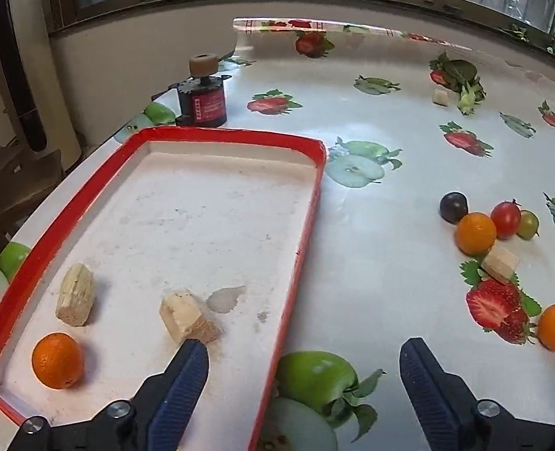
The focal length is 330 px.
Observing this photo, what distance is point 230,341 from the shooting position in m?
0.188

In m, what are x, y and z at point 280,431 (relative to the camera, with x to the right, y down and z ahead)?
(0.000, 0.110, 0.149)

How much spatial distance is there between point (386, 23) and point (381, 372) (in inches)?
53.00

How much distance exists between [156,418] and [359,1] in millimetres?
1418

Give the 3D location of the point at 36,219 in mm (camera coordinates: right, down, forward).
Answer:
(-231, -12, 249)

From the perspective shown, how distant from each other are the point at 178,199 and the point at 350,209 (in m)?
0.152

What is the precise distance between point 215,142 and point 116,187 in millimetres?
111

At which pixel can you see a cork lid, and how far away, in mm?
(203,65), 333 mm

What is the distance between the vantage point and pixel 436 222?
0.859 feet

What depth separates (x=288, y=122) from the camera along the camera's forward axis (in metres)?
0.391

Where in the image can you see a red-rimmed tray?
[304, 239]

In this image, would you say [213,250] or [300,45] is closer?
[213,250]

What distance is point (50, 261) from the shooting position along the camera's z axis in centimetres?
22.2

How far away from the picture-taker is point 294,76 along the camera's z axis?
0.518 metres

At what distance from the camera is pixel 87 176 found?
11.64 inches

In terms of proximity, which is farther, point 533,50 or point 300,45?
point 533,50

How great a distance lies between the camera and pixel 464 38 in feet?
3.282

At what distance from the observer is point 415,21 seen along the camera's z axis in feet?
3.404

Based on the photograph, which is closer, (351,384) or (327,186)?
(351,384)
